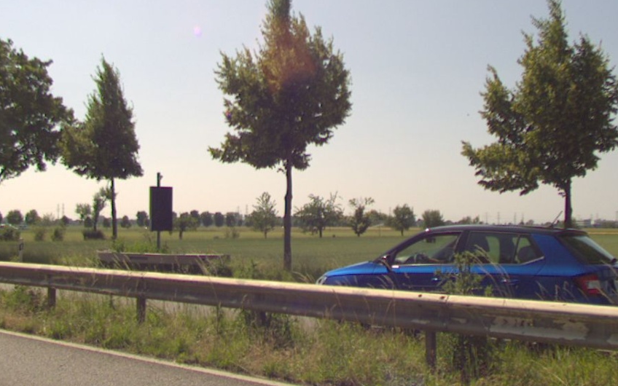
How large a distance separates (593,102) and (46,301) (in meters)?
16.4

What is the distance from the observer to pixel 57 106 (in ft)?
131

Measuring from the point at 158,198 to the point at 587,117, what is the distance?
13.3 metres

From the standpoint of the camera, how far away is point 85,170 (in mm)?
33224

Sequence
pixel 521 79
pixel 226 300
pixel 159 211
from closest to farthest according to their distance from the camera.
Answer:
1. pixel 226 300
2. pixel 521 79
3. pixel 159 211

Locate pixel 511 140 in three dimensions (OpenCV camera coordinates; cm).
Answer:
(598, -154, 2220)

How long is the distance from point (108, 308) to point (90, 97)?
85.6 feet

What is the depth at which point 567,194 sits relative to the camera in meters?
21.2

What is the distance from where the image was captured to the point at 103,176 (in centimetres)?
3300

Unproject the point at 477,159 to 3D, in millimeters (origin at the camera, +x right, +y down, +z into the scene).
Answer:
(4716, -930, 20891)

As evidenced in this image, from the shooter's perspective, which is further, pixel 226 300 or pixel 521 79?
pixel 521 79

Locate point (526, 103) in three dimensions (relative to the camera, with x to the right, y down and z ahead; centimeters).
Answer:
(584, -238, 2017)

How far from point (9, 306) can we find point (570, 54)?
16.7 meters

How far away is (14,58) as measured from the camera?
3983 centimetres

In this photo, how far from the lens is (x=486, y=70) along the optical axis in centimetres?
2237

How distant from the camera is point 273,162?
28217 millimetres

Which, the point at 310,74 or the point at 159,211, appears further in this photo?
the point at 310,74

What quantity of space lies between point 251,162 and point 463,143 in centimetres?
937

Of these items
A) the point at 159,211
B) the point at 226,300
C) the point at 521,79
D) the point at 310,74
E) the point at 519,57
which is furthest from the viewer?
the point at 310,74

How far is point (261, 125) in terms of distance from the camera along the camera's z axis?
25.7 m

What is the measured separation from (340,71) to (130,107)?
11982 mm

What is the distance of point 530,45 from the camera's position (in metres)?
21.6

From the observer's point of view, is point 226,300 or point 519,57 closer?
point 226,300
